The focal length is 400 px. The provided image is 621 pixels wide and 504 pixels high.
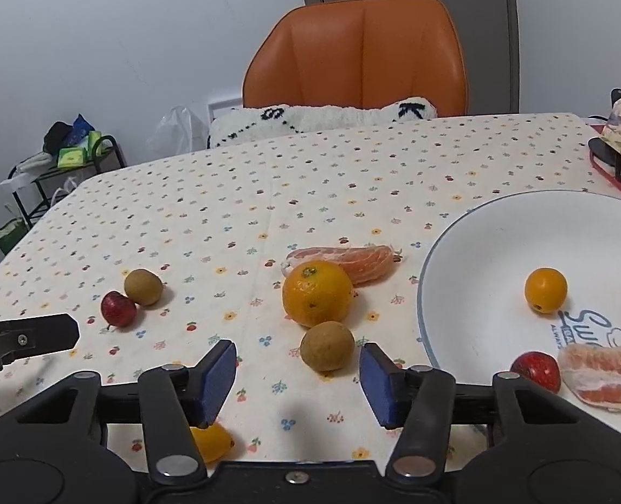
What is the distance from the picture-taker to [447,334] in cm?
17.5

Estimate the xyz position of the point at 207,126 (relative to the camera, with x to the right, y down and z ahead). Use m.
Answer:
(-0.439, -0.537, 1.635)

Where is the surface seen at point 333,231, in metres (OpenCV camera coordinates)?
(0.018, -0.016, 0.308)

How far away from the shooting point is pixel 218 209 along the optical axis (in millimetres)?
373

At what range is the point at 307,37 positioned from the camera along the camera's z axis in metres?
0.767

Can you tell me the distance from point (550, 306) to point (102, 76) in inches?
77.05

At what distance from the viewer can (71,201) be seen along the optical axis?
0.471 metres

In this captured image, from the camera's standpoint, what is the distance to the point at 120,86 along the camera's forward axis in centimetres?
160.9

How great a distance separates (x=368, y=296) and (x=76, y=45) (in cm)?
193.5

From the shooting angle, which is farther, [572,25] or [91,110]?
[91,110]

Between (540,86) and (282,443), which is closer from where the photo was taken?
(282,443)

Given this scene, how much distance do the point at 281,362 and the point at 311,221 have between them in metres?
0.140

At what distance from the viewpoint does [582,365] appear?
0.495 ft

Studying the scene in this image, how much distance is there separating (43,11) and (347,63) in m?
1.644

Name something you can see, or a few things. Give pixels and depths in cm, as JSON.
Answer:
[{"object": "white plate", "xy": [431, 274], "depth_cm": 19.6}, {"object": "peeled citrus segment", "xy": [350, 257], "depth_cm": 24.6}, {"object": "small yellow-orange fruit", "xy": [209, 442], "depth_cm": 16.2}]

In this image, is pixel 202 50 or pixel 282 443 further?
pixel 202 50

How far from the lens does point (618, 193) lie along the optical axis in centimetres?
28.6

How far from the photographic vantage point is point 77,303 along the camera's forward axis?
0.938ft
